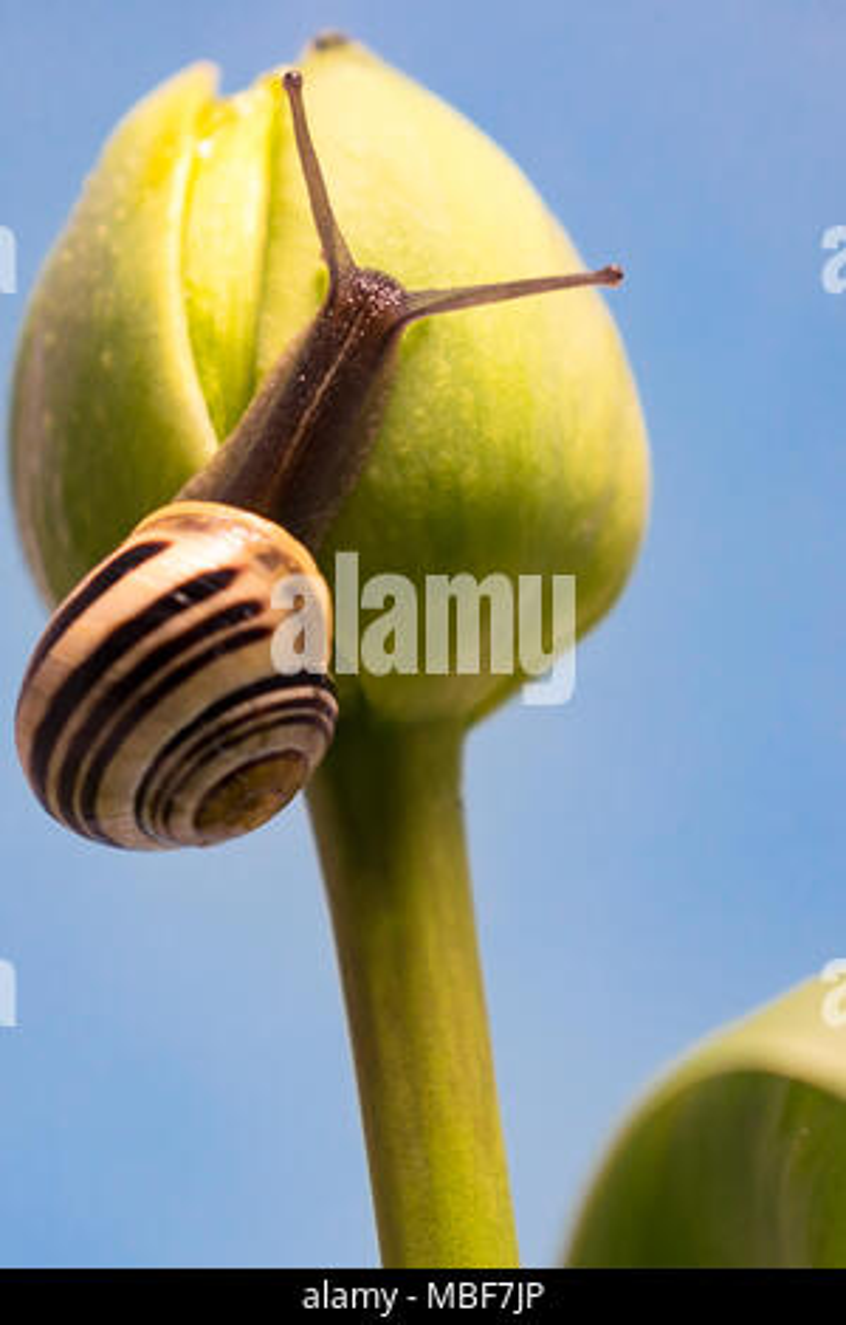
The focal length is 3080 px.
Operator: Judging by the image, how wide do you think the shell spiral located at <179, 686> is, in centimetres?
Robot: 1.6
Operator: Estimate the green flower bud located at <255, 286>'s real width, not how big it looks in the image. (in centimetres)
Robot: 3.6
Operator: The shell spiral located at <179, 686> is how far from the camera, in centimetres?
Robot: 16.8
